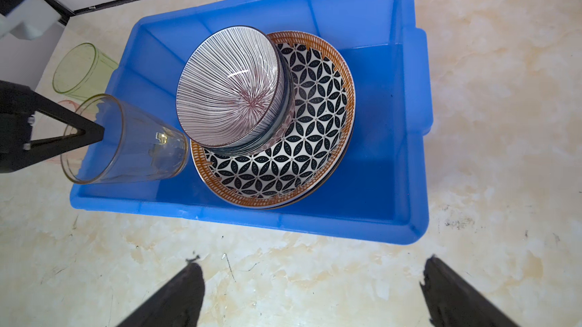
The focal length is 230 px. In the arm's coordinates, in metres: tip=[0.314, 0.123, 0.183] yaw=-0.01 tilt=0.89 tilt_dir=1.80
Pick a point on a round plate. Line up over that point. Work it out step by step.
Round plate: pixel (267, 179)
Going straight down, the gripper lands at: (354, 252)
Offset right in the image ≈ -0.090 m
Offset up in the image ≈ 0.071 m
Image right, in the arm's axes = (cos(yaw), sin(yaw)) = (cos(-0.01), sin(-0.01)) = (1.000, -0.010)
Image up, in the arm's axes = (-sin(yaw), cos(yaw)) = (0.010, 1.000)
Move = offset right × image right + offset up × image up = -0.090 × (1.000, -0.010) + 0.071 × (0.010, 1.000) = (-0.089, 0.072) m
Target = tip + move = (0.314, 0.123) + (-0.089, 0.072) = (0.225, 0.195) m
Distance to move = √((-0.089)² + 0.072²) = 0.114 m
Already lined up (within 0.02 m)? 0.114 ≥ 0.02, so no
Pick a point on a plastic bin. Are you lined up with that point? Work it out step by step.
Plastic bin: pixel (357, 9)
Going straight down, the gripper lands at: (354, 252)
Offset right in the image ≈ 0.029 m
Offset up in the image ≈ 0.243 m
Image right, in the arm's axes = (cos(yaw), sin(yaw)) = (cos(-0.01), sin(-0.01)) = (1.000, -0.010)
Image up, in the arm's axes = (-sin(yaw), cos(yaw)) = (0.010, 1.000)
Move = offset right × image right + offset up × image up = 0.029 × (1.000, -0.010) + 0.243 × (0.010, 1.000) = (0.031, 0.243) m
Target = tip + move = (0.314, 0.123) + (0.031, 0.243) = (0.345, 0.366) m
Distance to move = √(0.031² + 0.243²) = 0.245 m
Lined up (within 0.02 m)? 0.245 ≥ 0.02, so no
